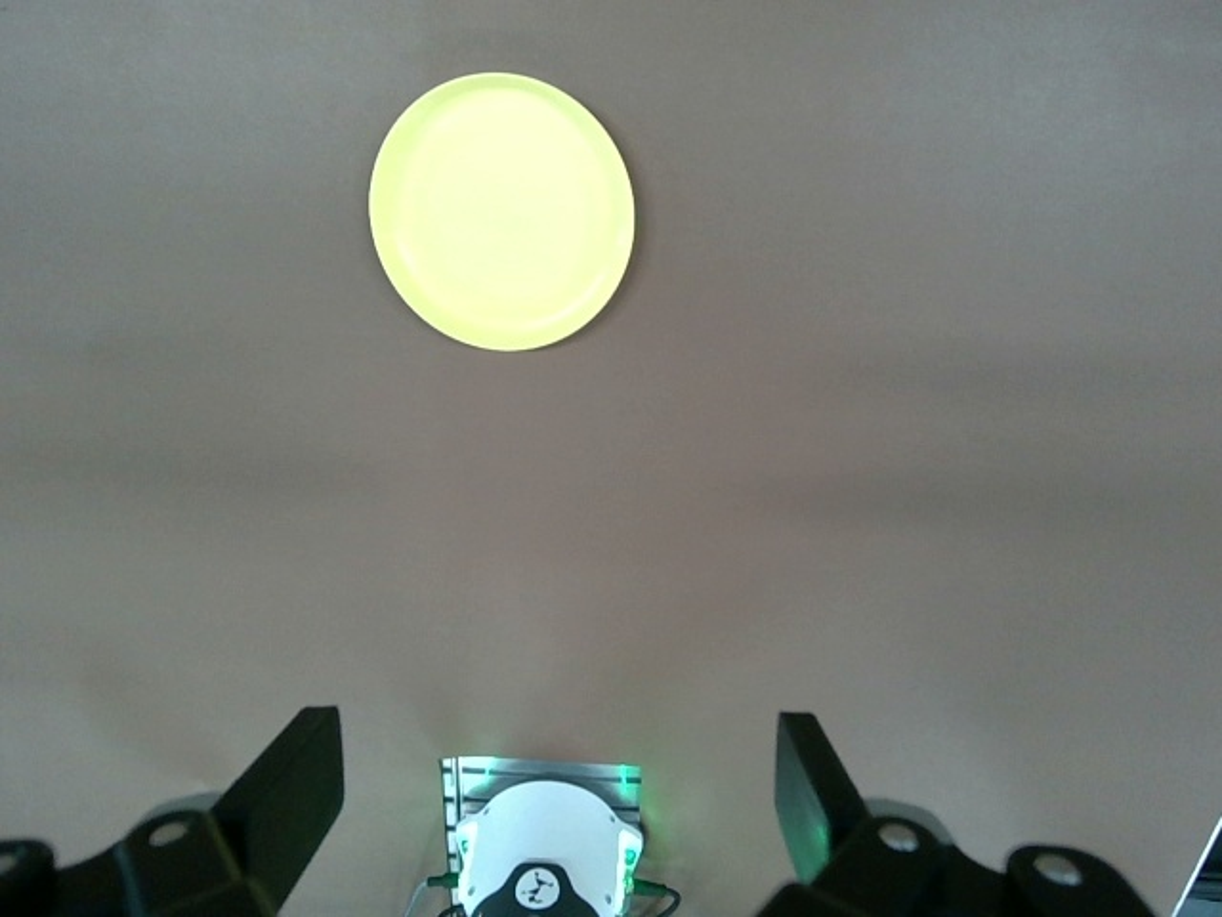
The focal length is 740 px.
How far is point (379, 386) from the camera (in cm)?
57.9
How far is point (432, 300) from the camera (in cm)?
54.5
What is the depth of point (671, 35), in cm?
48.4
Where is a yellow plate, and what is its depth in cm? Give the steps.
Pixel: (503, 218)
Endpoints: (501, 73), (501, 348)
Apparent size = 348 - 73 = 275 px
Real size ≈ 18.5 cm
Depth = focal length · real size / apparent size = 740 · 18.5 / 275 = 49.8 cm
